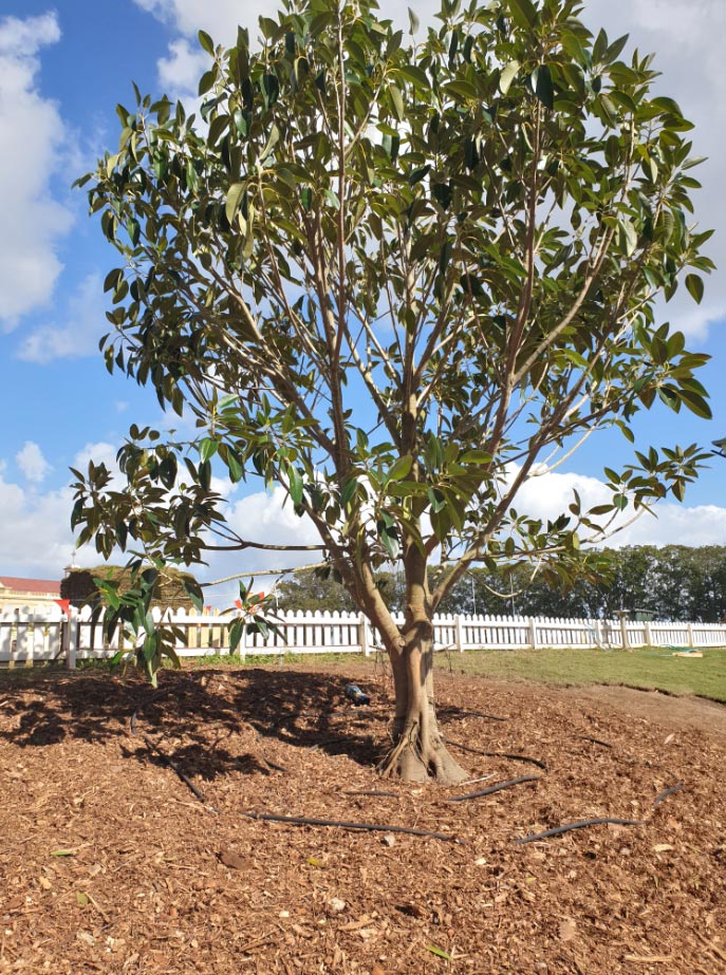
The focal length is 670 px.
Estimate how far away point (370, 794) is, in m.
4.449
